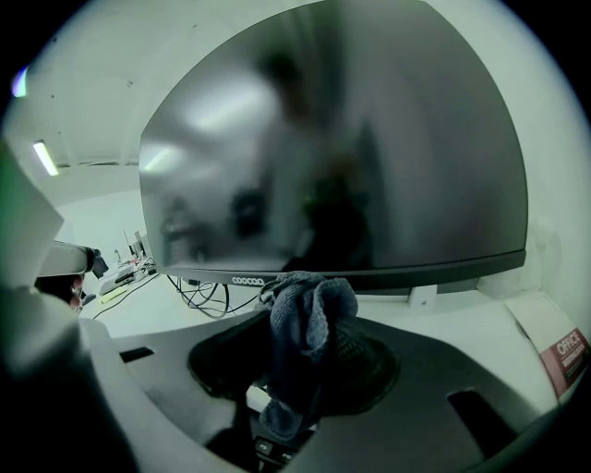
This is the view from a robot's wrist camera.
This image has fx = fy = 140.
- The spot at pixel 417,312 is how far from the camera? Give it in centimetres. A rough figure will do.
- Around 17 centimetres.
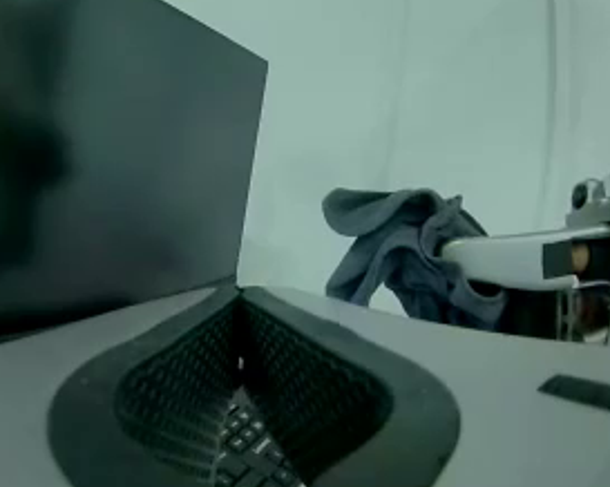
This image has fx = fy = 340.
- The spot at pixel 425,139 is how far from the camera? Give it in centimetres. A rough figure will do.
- Around 62 centimetres.
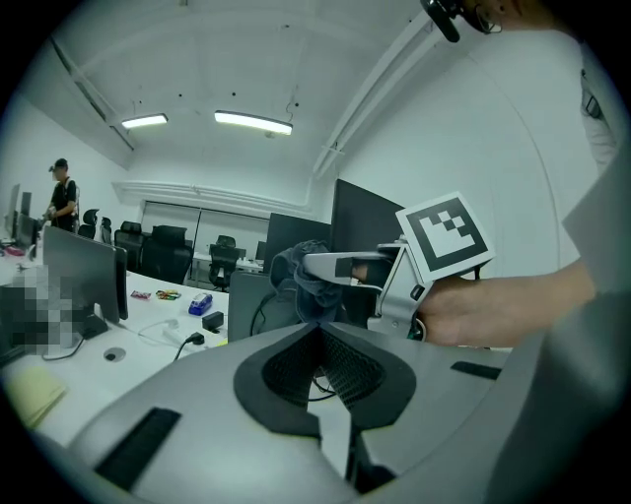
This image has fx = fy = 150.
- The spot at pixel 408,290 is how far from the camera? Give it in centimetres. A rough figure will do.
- Around 10 centimetres.
